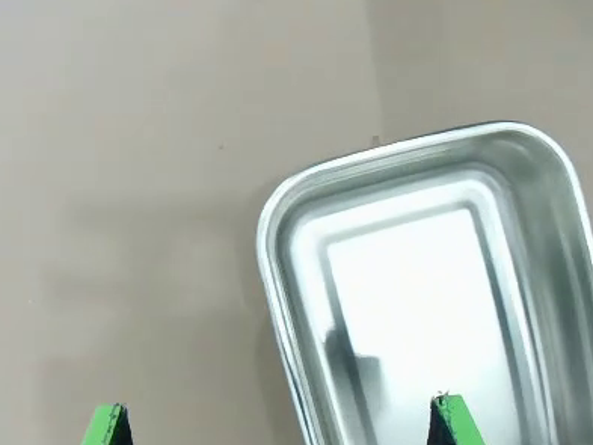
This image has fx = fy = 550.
Depth reading at the box seen at (433, 334) (cm)? roughly 24.5 centimetres
does the camera sit more than 11 centimetres from the surface at (6, 205) yes
Give the 3D distance separating the surface at (50, 423) and the box seen at (433, 334). [cm] roughly 19.3 centimetres
distance from the surface at (580, 141) to the surface at (38, 44) (cm)? roughly 28.0 centimetres
What is the direct line distance between the surface at (6, 205) and the surface at (519, 2) (cm)? roughly 28.0 centimetres
Report the depth value at the surface at (181, 418). [cm] roughly 24.3 centimetres
Estimate, in the real 3D scene, the distance from the surface at (181, 418) to the surface at (536, 328). [cm] roughly 17.5 centimetres
In this image, is the surface at (519, 2) over 20 centimetres away from the camera? yes
